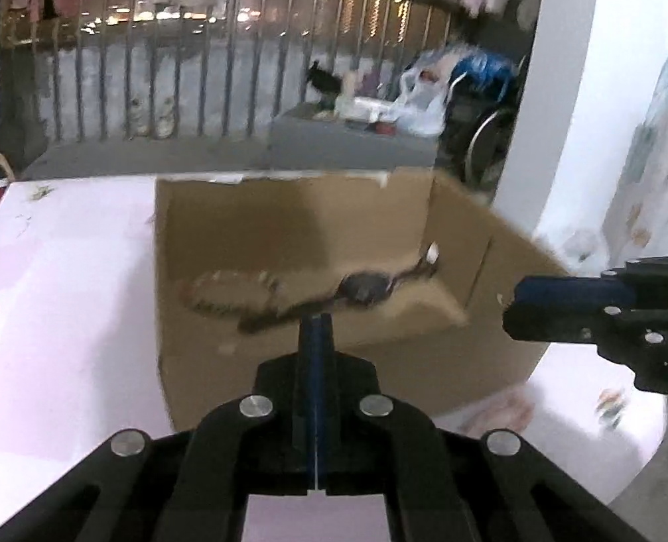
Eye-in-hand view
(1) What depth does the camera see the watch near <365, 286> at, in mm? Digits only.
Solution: 404
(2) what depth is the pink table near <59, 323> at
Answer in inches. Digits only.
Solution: 12.1
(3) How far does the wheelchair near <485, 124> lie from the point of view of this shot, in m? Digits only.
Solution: 1.683
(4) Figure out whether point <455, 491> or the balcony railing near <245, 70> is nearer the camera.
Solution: point <455, 491>
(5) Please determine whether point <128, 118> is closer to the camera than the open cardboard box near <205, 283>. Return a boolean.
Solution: false
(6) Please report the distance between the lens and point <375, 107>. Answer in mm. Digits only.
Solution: 1286
